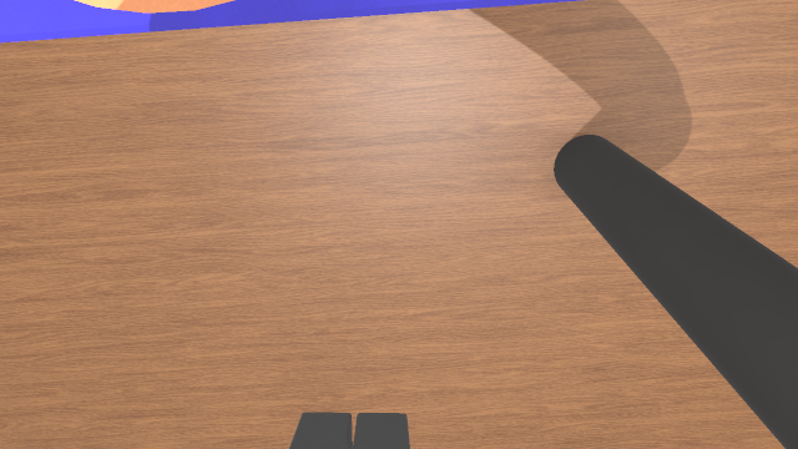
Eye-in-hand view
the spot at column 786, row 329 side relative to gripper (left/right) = right
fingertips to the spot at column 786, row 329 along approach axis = 25 centimeters
